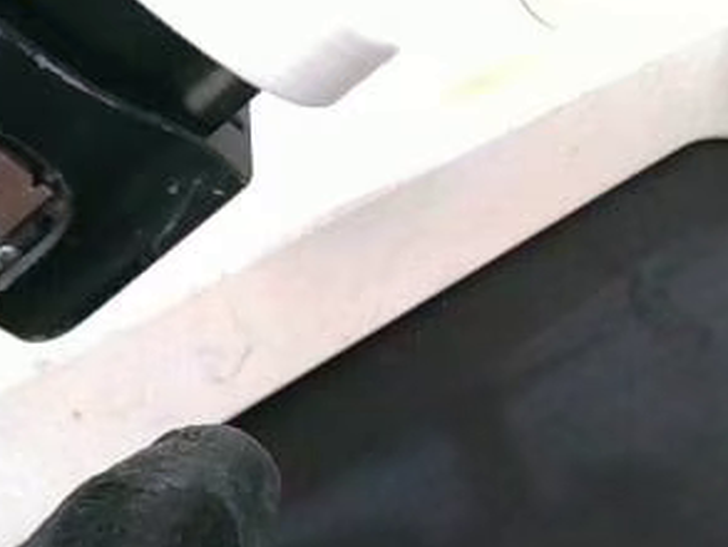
Please estimate how far the spot at pixel column 301, row 391 lies from the spot at pixel column 108, row 374. [centimetres] Tell me briefly. ~4.6 cm
Determine whether the spot at pixel column 475, row 543 is positioned at a distance of less than 10 cm from the camera. No.
I want the one farther from the camera, the spot at pixel column 108, row 374 or the spot at pixel column 125, row 269. Answer in a sentence. The spot at pixel column 108, row 374 lies farther out.
How much depth separates the spot at pixel column 98, row 215 from the spot at pixel column 480, row 225? [centimetres] Answer in a sentence. It's 14.4 cm deeper.
Is distance camera to the spot at pixel column 301, row 391 smaller than 40 cm? Yes.
What's the distance from my viewpoint to the spot at pixel column 448, row 431? [centimetres] Tell me briefly. Roughly 21.6 cm.
